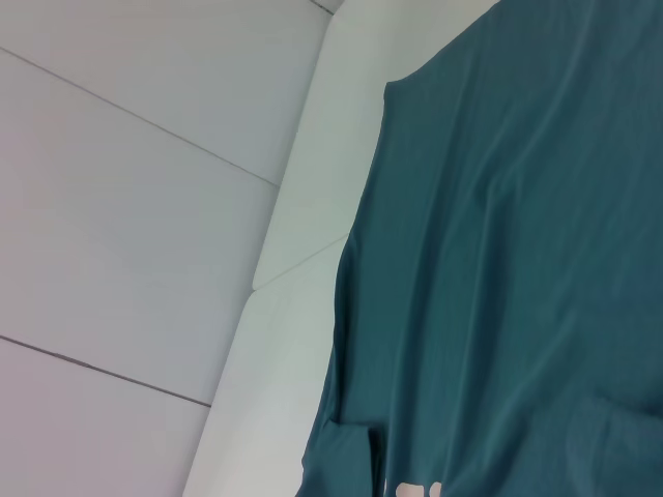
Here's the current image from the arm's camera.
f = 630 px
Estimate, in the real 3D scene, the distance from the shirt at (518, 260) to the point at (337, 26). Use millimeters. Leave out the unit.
884

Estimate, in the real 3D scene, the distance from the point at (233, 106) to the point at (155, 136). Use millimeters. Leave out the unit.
155

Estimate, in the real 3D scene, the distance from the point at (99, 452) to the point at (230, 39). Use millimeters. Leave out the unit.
722

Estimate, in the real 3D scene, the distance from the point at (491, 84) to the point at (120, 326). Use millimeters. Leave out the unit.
626

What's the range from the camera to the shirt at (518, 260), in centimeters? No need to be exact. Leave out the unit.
43

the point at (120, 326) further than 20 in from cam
yes

